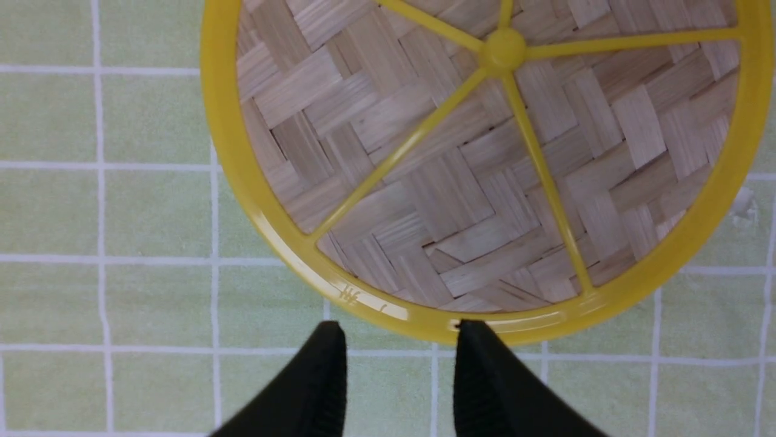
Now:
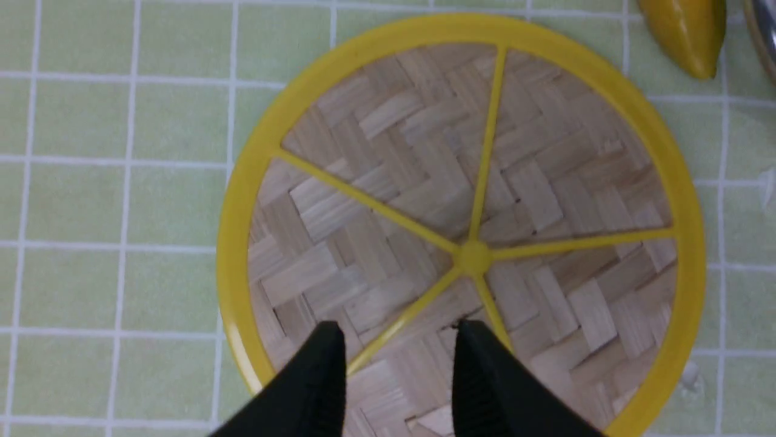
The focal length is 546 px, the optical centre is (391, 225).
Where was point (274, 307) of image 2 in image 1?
[271, 128]
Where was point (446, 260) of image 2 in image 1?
[470, 62]
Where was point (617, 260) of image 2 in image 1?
[671, 63]
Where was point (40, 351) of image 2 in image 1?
[19, 187]
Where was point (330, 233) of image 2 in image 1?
[331, 37]
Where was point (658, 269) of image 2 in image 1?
[717, 76]
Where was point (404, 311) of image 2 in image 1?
[421, 126]
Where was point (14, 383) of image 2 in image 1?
out of view
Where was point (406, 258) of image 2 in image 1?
[422, 64]
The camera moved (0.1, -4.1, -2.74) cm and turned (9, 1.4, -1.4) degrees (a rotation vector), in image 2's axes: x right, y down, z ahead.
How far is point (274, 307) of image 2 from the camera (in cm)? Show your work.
Match in image 1: (271, 128)
Lens distortion: small
Without the rotation = (271, 128) rotated by (-9, -1.4, 1.4) degrees = (260, 211)
Shift in y = 211 - 307 = -96 px
Pixels from centre = 211 - 225 = -14 px
Depth = (focal length × move down - pixels from centre × move ahead) / shift = (546 × (-4.1) - (-14) × (-2.74)) / (-96) = (-2238.6 - 38.36) / (-96) = -2276.96 / (-96) = 23.7 cm
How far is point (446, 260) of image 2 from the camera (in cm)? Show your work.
Match in image 1: (470, 62)
Lens distortion: small
Without the rotation = (470, 62) rotated by (-9, -1.4, 1.4) degrees = (457, 154)
Shift in y = 154 - 260 = -106 px
Pixels from centre = 154 - 225 = -71 px
Depth = (focal length × move down - pixels from centre × move ahead) / shift = (546 × (-4.1) - (-71) × (-2.74)) / (-106) = (-2238.6 - 194.54) / (-106) = -2433.14 / (-106) = 23.0 cm
